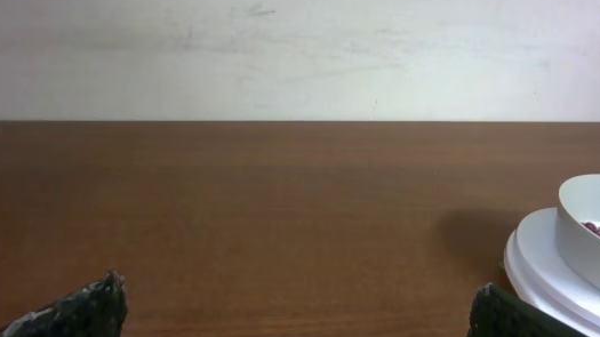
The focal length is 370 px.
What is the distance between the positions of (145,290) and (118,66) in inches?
16.15

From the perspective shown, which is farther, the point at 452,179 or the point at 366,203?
the point at 452,179

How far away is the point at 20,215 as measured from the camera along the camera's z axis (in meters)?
0.40

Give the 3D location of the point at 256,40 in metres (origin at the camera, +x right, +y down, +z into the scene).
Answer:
(-0.066, -0.195, 0.568)

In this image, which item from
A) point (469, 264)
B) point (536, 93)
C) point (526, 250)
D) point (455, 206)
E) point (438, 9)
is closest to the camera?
point (526, 250)

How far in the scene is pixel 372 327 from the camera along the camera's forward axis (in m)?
0.28

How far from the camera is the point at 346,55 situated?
579mm

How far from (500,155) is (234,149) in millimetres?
383

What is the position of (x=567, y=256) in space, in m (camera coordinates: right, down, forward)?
(0.202, 0.066, 0.274)

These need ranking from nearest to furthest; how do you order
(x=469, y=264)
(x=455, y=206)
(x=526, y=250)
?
(x=526, y=250), (x=469, y=264), (x=455, y=206)

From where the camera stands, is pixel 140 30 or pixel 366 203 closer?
pixel 366 203

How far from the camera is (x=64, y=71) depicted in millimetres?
589

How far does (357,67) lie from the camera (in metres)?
0.59

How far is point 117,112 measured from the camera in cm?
62.3

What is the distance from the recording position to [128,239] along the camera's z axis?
370mm

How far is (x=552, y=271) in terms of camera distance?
0.28 meters

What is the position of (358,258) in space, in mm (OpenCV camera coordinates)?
(55, 85, 347)

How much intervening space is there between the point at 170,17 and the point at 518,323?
0.59m

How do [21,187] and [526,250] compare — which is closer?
[526,250]

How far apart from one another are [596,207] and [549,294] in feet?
0.34

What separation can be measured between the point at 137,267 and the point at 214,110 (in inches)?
13.50

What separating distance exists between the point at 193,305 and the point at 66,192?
250 millimetres

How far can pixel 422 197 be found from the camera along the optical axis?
0.44 meters
